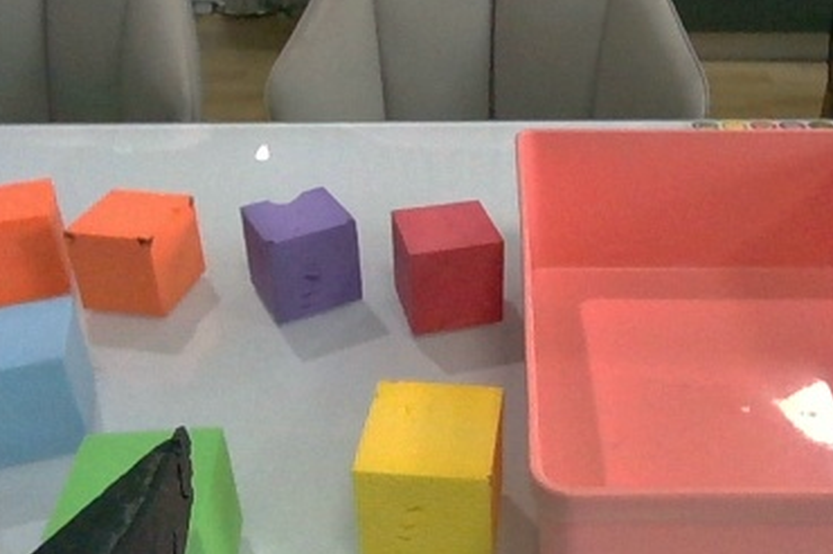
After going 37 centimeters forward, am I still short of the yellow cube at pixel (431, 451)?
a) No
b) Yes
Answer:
a)
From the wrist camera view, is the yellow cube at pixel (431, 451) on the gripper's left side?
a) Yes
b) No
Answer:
a)
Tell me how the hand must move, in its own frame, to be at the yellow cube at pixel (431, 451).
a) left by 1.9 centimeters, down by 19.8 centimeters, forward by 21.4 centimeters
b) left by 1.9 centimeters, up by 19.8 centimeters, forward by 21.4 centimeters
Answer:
a)
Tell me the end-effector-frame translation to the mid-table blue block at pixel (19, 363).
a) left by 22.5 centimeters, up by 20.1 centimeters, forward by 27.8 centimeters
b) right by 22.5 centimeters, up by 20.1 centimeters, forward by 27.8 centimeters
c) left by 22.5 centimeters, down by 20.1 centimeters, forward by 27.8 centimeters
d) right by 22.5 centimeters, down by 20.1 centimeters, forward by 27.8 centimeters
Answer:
c)
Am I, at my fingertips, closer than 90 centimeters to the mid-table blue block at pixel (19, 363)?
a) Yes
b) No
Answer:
a)
